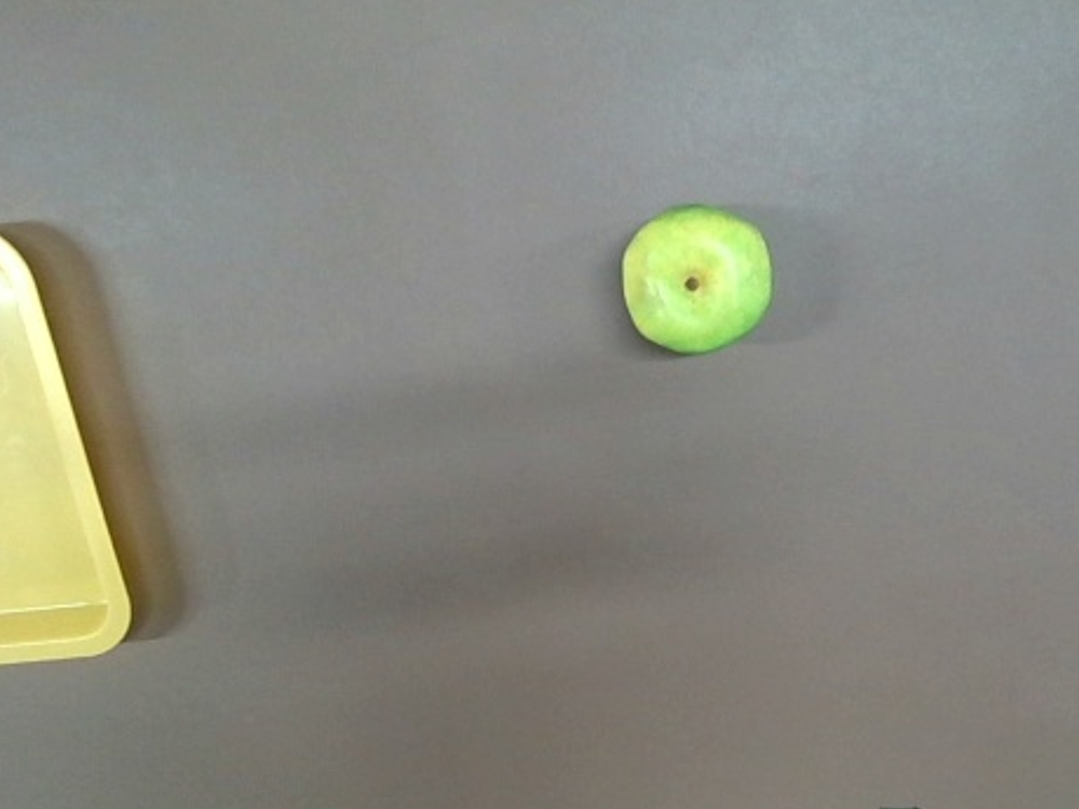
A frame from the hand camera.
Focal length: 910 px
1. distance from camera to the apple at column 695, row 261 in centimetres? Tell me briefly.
Its depth is about 43.9 centimetres.
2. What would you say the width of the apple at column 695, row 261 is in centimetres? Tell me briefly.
Probably around 7.3 centimetres.
